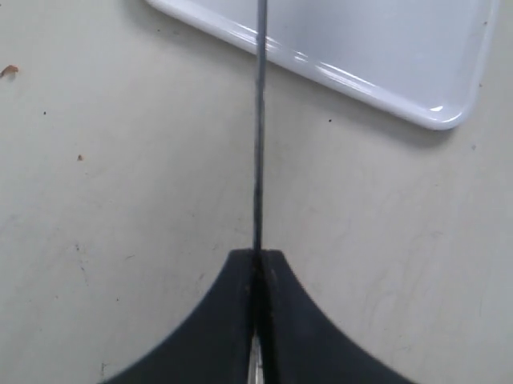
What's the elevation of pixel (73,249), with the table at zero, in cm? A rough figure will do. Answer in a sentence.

Relative to the table, the height of pixel (73,249) is 0 cm.

